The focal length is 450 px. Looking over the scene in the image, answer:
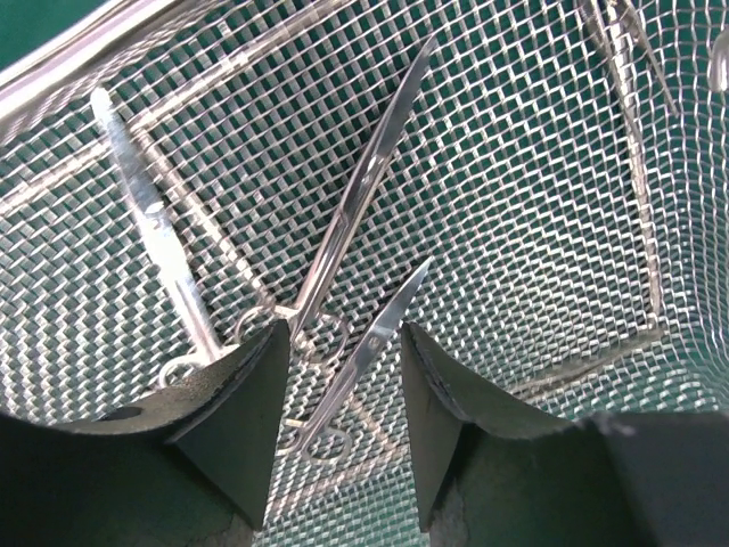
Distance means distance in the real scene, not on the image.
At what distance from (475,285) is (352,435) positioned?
108 millimetres

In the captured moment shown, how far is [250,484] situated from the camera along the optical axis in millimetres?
100

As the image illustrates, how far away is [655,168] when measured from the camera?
0.176 meters

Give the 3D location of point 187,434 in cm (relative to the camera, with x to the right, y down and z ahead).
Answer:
(-2.6, 2.3, 6.5)

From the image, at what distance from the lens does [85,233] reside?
0.536 feet

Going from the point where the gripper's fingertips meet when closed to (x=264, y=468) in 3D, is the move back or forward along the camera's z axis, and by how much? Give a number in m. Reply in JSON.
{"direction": "back", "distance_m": 0.034}

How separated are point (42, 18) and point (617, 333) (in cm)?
26.4

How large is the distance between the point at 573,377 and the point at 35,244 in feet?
0.833

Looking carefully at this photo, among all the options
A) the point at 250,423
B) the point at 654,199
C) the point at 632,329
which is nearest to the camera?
the point at 250,423

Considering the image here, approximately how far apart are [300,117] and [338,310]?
8.2 centimetres

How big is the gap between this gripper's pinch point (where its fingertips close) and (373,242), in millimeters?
46

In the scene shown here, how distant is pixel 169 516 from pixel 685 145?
0.200m

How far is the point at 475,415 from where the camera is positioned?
0.073 m

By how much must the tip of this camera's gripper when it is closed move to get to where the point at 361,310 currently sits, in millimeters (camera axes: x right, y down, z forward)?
(5, -3, 49)

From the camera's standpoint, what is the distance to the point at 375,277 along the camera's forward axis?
19.0cm

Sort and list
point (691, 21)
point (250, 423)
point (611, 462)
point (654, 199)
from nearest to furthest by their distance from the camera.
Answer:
point (611, 462), point (250, 423), point (691, 21), point (654, 199)

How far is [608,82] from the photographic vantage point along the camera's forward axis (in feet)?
0.516

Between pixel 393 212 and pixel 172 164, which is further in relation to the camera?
pixel 393 212

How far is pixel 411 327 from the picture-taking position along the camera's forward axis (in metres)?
0.137

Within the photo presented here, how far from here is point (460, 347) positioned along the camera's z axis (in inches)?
8.57

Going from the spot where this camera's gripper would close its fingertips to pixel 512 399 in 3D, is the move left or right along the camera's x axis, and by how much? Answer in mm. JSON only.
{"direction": "right", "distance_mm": 33}

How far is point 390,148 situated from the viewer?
0.529 ft

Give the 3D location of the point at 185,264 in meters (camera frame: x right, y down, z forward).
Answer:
(-0.069, -0.005, 0.175)

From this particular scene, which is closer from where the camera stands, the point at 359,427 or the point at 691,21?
the point at 691,21

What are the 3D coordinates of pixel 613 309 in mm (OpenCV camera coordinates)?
(123, 15, 217)

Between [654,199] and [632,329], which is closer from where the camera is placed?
[654,199]

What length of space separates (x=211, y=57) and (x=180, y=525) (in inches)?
5.11
